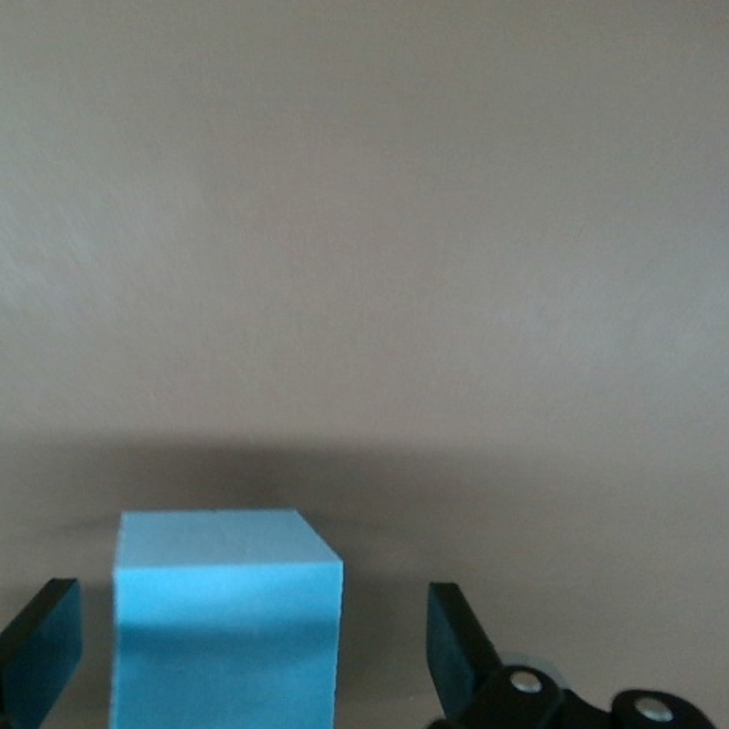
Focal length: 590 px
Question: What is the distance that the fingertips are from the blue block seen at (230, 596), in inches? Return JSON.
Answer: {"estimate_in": 0.5}

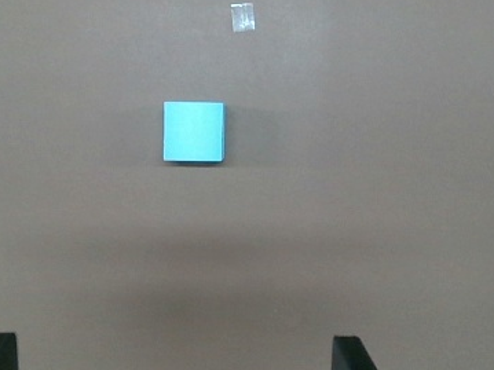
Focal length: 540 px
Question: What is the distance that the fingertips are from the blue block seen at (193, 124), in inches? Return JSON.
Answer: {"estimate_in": 15.0}

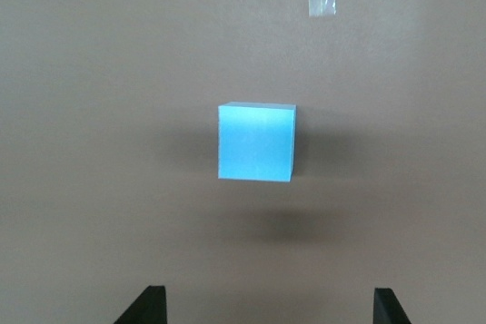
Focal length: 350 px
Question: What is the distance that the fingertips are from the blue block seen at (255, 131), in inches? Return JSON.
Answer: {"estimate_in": 5.8}

